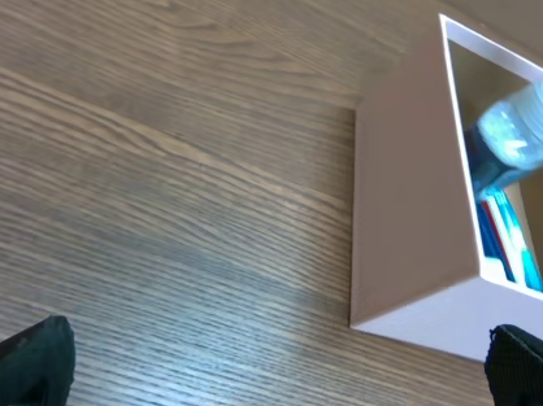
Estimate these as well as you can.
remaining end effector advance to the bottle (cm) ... 15.5
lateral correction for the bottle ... right
